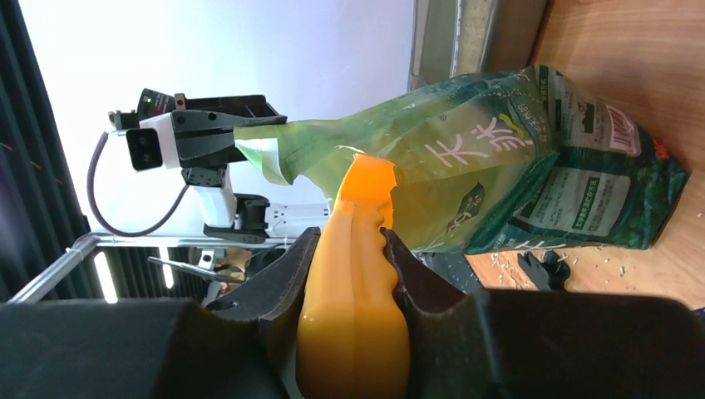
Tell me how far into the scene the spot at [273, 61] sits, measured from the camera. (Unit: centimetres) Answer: 90.3 centimeters.
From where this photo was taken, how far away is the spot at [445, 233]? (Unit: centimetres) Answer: 22.2 centimeters.
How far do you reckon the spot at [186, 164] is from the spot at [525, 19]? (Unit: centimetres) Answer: 39.0 centimeters.
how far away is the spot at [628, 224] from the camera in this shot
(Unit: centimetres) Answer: 24.4 centimeters.
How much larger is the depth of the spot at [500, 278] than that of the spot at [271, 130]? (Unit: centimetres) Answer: 17.2 centimeters.
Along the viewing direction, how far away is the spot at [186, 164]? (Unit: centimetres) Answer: 38.3 centimeters.
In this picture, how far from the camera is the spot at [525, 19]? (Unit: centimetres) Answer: 36.9 centimeters.
